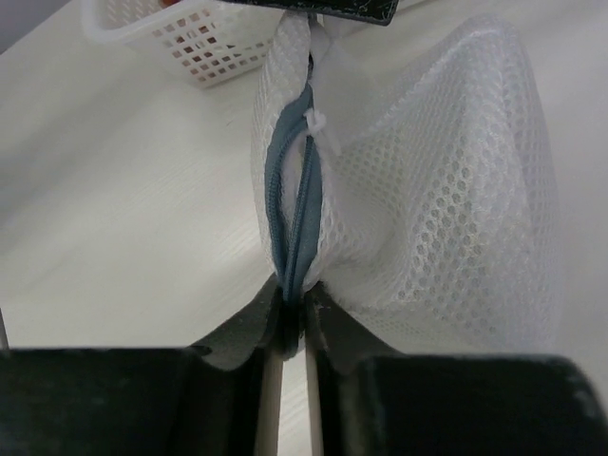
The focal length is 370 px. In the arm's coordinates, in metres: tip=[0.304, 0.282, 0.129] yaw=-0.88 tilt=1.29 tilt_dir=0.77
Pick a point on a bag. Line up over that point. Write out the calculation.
Bag: at (450, 228)
Going straight down, the gripper lands at: (294, 281)
Error right in the image ≈ 0.061 m
Error up in the image ≈ 0.014 m
Image right, in the arm's axes = (cos(yaw), sin(yaw)) = (cos(-0.88), sin(-0.88)) = (0.637, -0.771)
Image up, in the arm's axes = (-sin(yaw), cos(yaw)) = (0.771, 0.637)
Move = error right × image right + error up × image up = 0.061 × (0.637, -0.771) + 0.014 × (0.771, 0.637) = (0.050, -0.038) m
New position = tip + move = (0.304, 0.282) + (0.050, -0.038) = (0.354, 0.244) m
Distance to move = √(0.050² + (-0.038)²) = 0.063 m
Lined up to begin with (within 0.02 m)? 0.063 ≥ 0.02, so no
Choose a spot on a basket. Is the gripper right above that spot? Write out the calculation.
Basket: at (205, 42)
Going straight down, the gripper lands at: (294, 281)
Error right in the image ≈ -0.088 m
Error up in the image ≈ 0.213 m
Image right, in the arm's axes = (cos(yaw), sin(yaw)) = (cos(-0.88), sin(-0.88)) = (0.637, -0.771)
Image up, in the arm's axes = (-sin(yaw), cos(yaw)) = (0.771, 0.637)
Move = error right × image right + error up × image up = -0.088 × (0.637, -0.771) + 0.213 × (0.771, 0.637) = (0.108, 0.204) m
New position = tip + move = (0.304, 0.282) + (0.108, 0.204) = (0.412, 0.486) m
Distance to move = √(0.108² + 0.204²) = 0.231 m
Lined up (within 0.02 m)? 0.231 ≥ 0.02, so no
